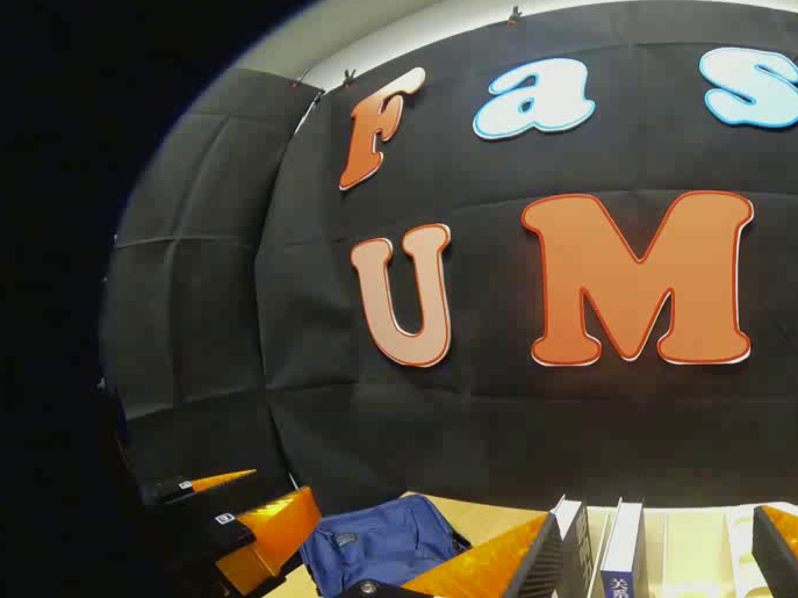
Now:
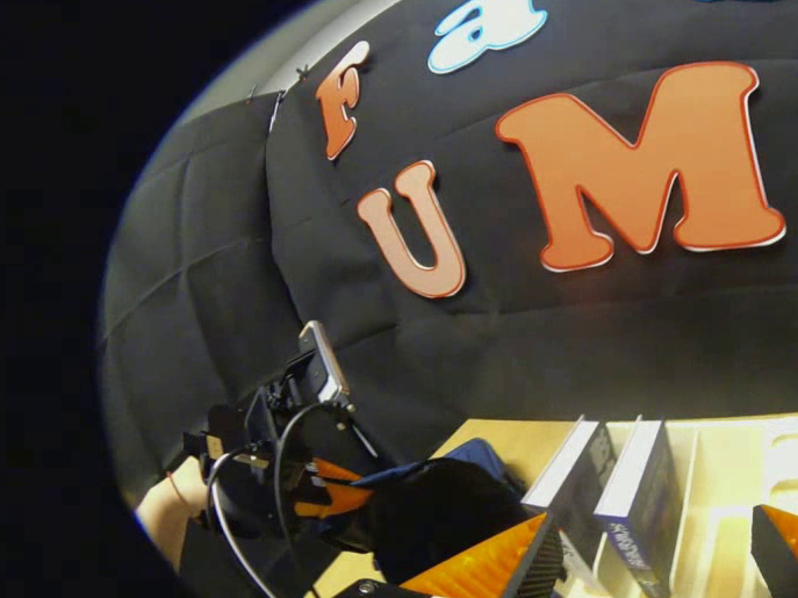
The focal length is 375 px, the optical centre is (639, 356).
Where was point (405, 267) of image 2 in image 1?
[384, 327]
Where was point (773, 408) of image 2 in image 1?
[716, 506]
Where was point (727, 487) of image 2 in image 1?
[687, 567]
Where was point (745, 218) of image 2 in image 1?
[719, 339]
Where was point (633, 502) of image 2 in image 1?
[633, 559]
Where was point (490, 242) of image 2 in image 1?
[484, 322]
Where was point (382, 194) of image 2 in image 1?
[384, 245]
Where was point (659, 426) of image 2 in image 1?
[640, 506]
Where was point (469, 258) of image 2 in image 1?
[457, 334]
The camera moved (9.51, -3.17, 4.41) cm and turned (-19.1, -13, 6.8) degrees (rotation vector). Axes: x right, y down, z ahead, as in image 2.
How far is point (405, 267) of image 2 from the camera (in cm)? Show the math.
Same point in image 1: (384, 327)
Lens distortion: too large to triangulate
Depth by eye ≈ 61.0 cm
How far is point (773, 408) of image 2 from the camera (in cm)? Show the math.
Same point in image 1: (716, 506)
Lens distortion: too large to triangulate
Depth by eye ≈ 67.4 cm
